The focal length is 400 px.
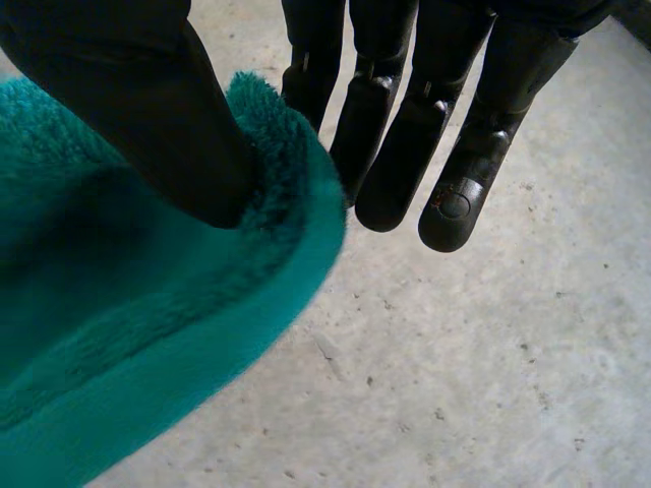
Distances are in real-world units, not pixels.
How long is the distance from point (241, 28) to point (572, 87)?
0.77m

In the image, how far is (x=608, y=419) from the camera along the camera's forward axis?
0.61 metres

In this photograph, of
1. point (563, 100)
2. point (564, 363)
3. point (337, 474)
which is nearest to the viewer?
point (337, 474)

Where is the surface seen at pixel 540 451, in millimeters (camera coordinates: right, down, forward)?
(310, 300, 563)

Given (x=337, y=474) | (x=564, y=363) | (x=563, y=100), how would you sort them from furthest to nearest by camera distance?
(x=563, y=100) > (x=564, y=363) > (x=337, y=474)

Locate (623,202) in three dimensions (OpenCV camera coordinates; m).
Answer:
(0.619, -0.078, 0.816)

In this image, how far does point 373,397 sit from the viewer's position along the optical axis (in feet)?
1.78

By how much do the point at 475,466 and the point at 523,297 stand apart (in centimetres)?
27.8

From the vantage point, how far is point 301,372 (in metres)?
0.53

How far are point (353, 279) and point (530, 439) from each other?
340mm

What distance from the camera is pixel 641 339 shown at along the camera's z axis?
2.248ft

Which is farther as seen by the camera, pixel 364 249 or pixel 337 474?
pixel 364 249

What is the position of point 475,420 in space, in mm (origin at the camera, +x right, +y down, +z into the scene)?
(216, 253, 561)

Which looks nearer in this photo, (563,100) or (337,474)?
(337,474)

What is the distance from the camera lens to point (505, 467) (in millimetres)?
543

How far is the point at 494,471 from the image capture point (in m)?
0.54

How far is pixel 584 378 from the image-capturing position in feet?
2.06

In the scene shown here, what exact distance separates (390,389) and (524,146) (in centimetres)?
57.5

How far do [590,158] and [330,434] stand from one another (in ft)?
2.57

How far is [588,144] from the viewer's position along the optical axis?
0.86 m

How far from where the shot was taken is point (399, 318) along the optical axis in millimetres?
598

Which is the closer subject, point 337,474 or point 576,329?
point 337,474

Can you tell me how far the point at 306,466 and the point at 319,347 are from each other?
0.15 meters
